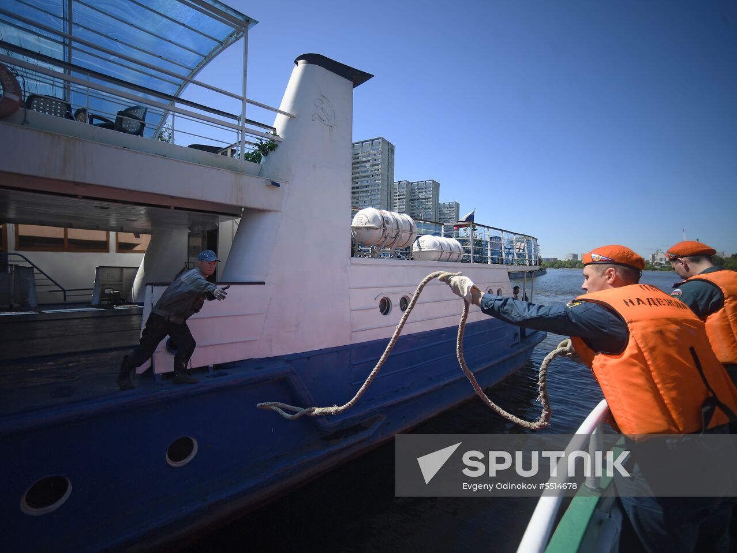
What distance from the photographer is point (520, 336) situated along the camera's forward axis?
34.1 ft

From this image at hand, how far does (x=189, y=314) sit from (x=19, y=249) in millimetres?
7376

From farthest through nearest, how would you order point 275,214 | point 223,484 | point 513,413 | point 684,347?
1. point 513,413
2. point 275,214
3. point 223,484
4. point 684,347

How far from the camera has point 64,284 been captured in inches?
334

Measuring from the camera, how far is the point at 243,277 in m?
4.68

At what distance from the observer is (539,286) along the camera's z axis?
45.2 m

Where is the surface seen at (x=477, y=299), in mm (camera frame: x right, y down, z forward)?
(704, 147, 2379)

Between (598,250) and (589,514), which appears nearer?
(589,514)

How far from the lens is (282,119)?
497cm

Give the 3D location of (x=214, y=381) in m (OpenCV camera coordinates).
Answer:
(-1.57, 1.07, 3.74)

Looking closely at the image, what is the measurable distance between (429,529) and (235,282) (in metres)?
3.89

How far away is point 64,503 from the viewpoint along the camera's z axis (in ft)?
9.74

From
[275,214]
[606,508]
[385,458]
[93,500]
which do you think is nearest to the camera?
[606,508]

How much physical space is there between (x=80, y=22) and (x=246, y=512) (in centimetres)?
730

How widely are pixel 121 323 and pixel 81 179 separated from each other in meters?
3.62

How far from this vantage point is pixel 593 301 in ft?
6.60

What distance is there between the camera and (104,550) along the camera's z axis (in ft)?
9.71

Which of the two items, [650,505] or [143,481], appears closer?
[650,505]

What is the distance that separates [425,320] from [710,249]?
3.84 meters

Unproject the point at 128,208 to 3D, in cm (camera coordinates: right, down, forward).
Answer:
(-343, -97, 523)

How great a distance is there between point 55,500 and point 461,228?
9620 millimetres

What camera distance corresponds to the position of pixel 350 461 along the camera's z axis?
5.55 m

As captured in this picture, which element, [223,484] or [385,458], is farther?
[385,458]
